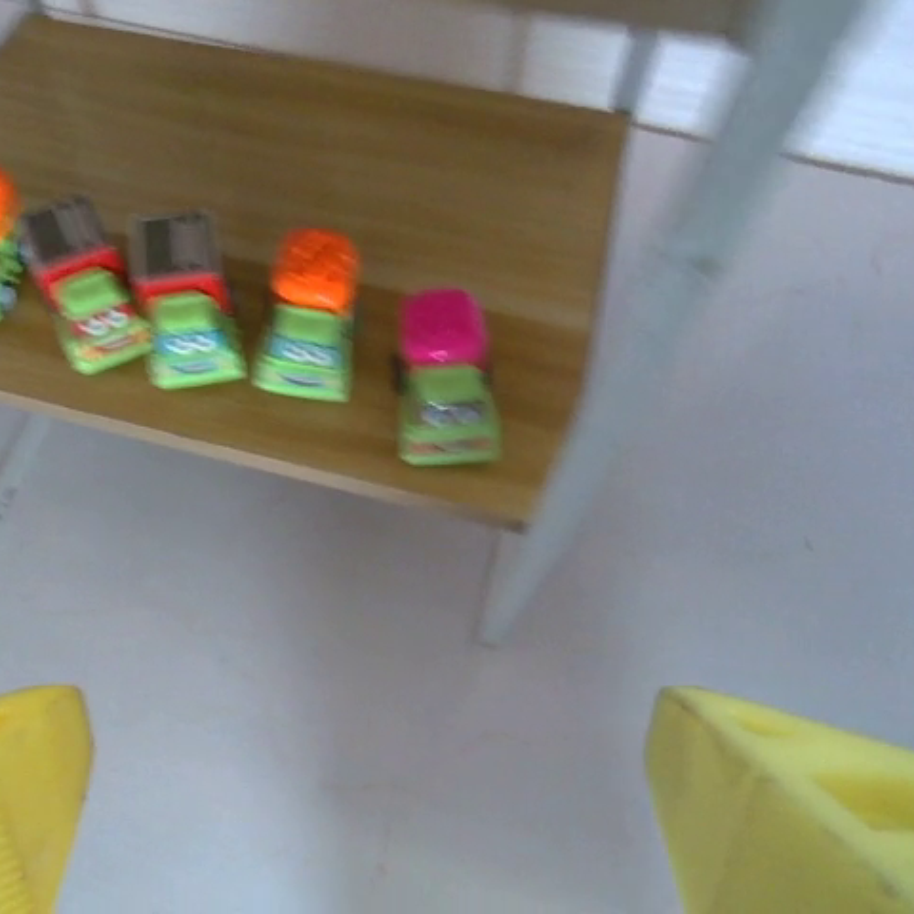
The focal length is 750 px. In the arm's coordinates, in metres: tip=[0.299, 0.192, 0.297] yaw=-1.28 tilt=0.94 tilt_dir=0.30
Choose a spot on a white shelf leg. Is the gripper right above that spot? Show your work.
White shelf leg: pixel (796, 33)
Spot straight below the gripper: (375, 809)
Offset right in the image ≈ 0.053 m
Offset up in the image ≈ 0.075 m
Image right, in the arm's axes = (cos(yaw), sin(yaw)) = (cos(-1.28), sin(-1.28)) = (0.287, -0.958)
Image up, in the arm's axes = (-sin(yaw), cos(yaw)) = (0.958, 0.287)
Move = offset right * image right + offset up * image up = 0.053 * (0.287, -0.958) + 0.075 * (0.958, 0.287) = (0.087, -0.029) m
Goal = tip + move = (0.299, 0.192) + (0.087, -0.029) = (0.386, 0.163) m
Length of the move = sqrt(0.087^2 + (-0.029)^2) = 0.092 m
Lined up (within 0.02 m)? 0.092 >= 0.02, so no
